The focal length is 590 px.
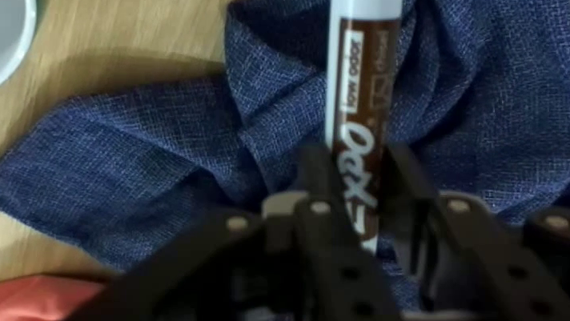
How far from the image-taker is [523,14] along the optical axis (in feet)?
1.155

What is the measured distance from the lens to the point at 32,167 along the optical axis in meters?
0.394

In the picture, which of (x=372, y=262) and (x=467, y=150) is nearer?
(x=372, y=262)

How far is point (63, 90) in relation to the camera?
37.1 centimetres

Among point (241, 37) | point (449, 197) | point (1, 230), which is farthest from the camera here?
point (1, 230)

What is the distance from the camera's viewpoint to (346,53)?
0.151 metres

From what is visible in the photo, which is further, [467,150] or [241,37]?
[467,150]

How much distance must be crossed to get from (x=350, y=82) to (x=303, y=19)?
8.32 inches

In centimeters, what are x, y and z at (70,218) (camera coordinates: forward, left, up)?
(42.6, 15.7, -4.3)

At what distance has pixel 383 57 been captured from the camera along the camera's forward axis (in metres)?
0.151

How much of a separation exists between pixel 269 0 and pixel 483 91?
15.2 centimetres

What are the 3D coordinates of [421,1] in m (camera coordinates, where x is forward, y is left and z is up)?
(0.355, -0.082, 0.097)

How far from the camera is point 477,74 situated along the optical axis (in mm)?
388

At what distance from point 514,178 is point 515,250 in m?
0.297

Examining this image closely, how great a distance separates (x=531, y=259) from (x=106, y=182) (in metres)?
0.340

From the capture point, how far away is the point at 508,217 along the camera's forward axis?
0.408 m

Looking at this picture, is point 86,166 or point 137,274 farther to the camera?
point 86,166

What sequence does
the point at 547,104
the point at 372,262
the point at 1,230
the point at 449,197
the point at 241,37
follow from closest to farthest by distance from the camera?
1. the point at 372,262
2. the point at 449,197
3. the point at 241,37
4. the point at 547,104
5. the point at 1,230

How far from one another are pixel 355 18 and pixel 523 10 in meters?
0.244

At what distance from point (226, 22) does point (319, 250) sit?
255 mm

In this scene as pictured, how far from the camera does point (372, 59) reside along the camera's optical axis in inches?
5.93

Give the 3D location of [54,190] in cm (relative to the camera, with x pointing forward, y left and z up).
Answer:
(41.1, 16.4, -2.2)

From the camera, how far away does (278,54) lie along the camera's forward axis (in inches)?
13.32
